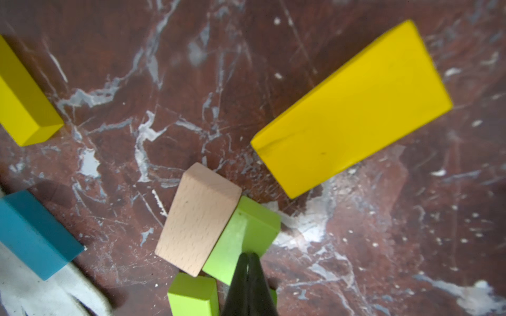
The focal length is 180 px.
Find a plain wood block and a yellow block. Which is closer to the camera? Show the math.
Plain wood block: at (206, 199), depth ≈ 8.6 cm
Yellow block: at (383, 94), depth ≈ 5.8 cm
Comparison: 5.8 < 8.6
Answer: yellow block
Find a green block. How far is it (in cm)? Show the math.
Pixel: (252, 229)
Endpoints: (222, 232), (262, 254)
Size in the image = √((262 − 222)² + (254 − 232)²) = 46 px
Physical size ≈ 2.4 cm
Depth = focal length × physical size / size in the image = 180 × 2.4 / 46 = 9.4 cm
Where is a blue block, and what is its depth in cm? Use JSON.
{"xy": [44, 256], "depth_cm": 12.9}
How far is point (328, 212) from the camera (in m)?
0.093
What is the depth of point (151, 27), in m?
0.079
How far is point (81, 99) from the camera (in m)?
0.098
